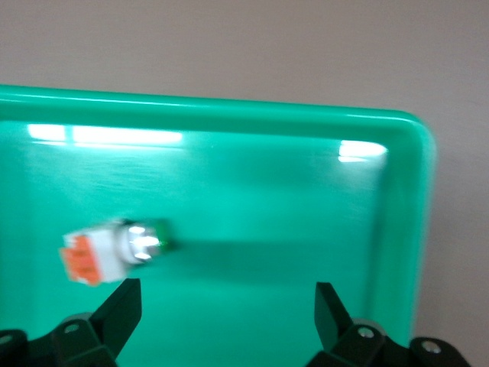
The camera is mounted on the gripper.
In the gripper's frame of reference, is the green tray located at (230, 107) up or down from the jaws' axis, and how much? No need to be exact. 11 cm up
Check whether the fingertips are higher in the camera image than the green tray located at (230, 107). no
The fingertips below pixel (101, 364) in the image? no
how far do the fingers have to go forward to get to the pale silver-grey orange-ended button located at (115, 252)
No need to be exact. 4 cm
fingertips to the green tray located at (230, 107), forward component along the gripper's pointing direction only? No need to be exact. 4 cm
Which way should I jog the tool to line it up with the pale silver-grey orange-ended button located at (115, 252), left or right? left
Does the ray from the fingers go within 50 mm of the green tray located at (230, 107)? no
